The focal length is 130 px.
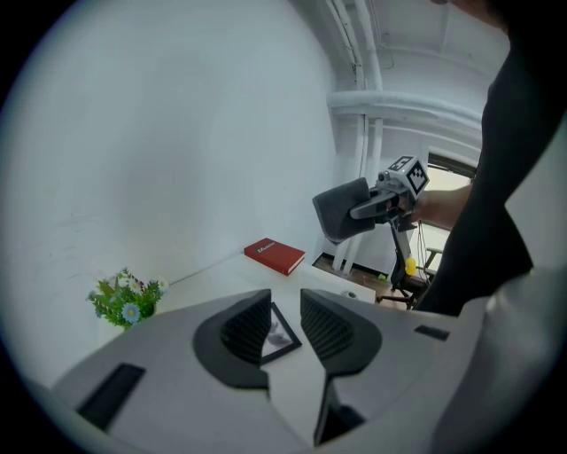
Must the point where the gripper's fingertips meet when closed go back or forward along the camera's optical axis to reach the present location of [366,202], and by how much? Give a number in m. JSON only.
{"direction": "forward", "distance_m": 0.141}

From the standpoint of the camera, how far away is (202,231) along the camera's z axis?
45.6 cm

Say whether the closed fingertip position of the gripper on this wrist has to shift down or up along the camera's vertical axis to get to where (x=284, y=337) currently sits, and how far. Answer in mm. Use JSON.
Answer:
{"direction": "down", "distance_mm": 222}

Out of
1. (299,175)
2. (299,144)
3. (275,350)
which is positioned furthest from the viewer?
(299,175)

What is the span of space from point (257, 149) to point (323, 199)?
48.0 centimetres

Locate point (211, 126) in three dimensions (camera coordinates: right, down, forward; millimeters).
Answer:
(-256, -350, 367)

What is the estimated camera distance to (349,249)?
63.64 inches

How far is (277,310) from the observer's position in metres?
0.35

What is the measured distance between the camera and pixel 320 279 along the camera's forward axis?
50.6 centimetres

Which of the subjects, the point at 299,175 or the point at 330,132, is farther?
the point at 330,132

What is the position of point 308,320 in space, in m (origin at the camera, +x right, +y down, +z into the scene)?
(0.019, 0.074, 0.091)

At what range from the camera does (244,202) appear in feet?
1.95

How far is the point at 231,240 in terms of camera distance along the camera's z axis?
0.58m

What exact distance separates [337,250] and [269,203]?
1.32 meters

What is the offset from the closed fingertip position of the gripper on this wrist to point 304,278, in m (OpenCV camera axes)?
(0.070, 0.156, 0.397)

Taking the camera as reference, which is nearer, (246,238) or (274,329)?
(274,329)

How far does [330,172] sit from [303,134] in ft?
2.43

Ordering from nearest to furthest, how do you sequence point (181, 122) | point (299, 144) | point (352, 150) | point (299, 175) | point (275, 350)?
point (275, 350), point (181, 122), point (299, 144), point (299, 175), point (352, 150)

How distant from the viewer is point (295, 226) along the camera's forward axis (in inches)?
41.71

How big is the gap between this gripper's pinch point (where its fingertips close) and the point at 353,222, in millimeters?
221

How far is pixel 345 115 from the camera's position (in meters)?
1.21

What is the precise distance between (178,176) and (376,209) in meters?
0.54

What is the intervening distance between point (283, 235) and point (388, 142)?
5.250 feet

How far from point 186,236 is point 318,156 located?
1158 millimetres

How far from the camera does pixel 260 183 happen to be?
0.64 m

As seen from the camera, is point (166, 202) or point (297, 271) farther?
point (297, 271)

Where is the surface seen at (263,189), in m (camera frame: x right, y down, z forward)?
(-0.109, -0.192, 0.669)
